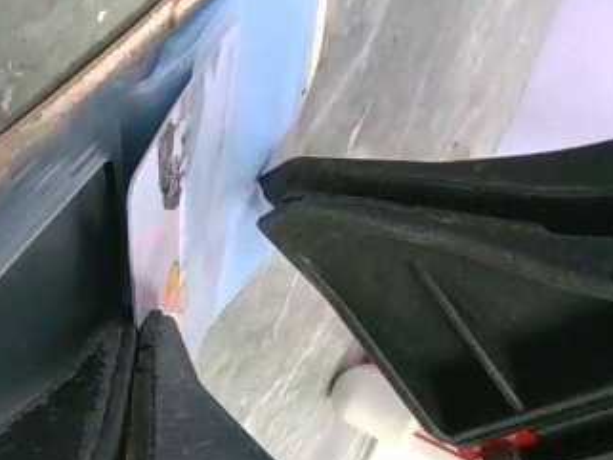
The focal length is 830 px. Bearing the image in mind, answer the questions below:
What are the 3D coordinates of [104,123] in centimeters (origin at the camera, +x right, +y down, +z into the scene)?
(-3.3, -1.8, 13.2)

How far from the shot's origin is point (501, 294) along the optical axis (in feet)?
0.64

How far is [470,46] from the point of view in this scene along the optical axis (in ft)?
1.51

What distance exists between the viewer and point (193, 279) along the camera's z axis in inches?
7.08

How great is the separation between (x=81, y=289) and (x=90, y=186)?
20 millimetres

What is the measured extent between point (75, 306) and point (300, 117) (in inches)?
4.40

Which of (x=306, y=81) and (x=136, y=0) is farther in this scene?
(x=306, y=81)

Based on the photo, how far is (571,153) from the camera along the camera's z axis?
0.21 meters

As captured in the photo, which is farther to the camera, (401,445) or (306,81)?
(401,445)

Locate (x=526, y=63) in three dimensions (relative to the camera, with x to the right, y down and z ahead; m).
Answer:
(0.195, -0.151, 0.788)

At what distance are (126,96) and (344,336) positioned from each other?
34.7cm

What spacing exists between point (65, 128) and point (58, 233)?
0.058 ft

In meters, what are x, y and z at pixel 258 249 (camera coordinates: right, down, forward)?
(-0.014, 0.005, 0.225)

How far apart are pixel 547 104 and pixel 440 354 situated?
776mm

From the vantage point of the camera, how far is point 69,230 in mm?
133

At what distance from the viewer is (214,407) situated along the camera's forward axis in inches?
3.81

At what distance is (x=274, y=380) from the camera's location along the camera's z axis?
0.35 metres

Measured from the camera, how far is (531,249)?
18.0 centimetres

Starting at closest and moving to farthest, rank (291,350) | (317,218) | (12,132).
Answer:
(12,132) < (317,218) < (291,350)

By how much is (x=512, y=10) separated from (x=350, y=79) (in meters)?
0.33

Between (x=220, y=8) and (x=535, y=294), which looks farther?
(x=535, y=294)

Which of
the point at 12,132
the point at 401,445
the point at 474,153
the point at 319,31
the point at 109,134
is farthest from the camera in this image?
the point at 474,153

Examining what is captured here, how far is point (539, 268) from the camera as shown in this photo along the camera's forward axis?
7.03 inches
